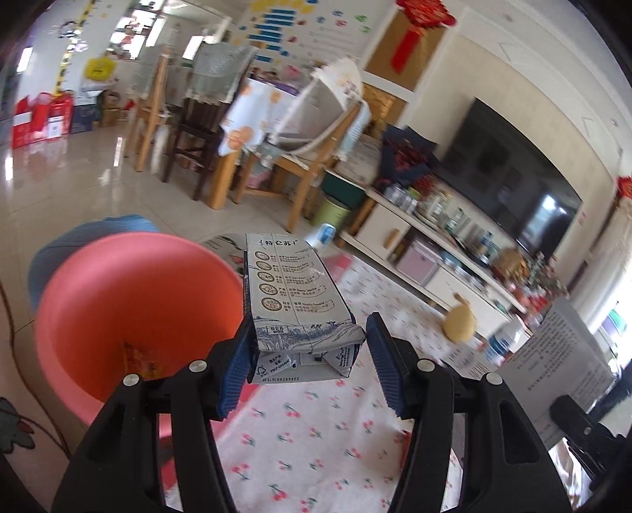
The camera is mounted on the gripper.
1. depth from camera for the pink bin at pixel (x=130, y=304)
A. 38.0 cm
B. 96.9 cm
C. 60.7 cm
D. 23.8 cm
D.
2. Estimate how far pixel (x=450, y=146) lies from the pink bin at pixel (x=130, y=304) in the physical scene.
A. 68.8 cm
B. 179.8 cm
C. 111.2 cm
B.
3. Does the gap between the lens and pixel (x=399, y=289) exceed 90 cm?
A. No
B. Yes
A.
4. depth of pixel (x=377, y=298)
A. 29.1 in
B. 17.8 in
B.
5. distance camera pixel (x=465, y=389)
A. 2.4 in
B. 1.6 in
A.
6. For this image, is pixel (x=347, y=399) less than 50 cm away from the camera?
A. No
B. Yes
B.
